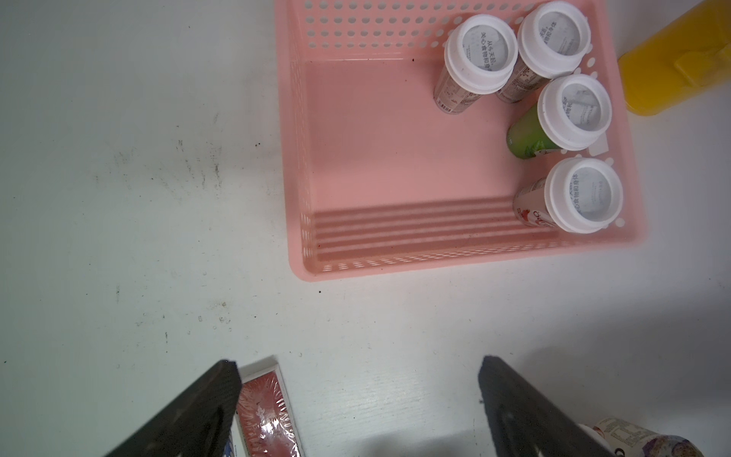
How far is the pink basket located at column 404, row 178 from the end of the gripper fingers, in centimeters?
~24.6 centimeters.

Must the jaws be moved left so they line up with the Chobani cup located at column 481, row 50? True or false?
False.

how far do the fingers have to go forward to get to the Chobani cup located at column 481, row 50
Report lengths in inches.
~9.7 inches.

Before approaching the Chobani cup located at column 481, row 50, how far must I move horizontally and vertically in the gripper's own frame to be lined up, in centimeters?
12.2 centimeters right and 11.9 centimeters up.

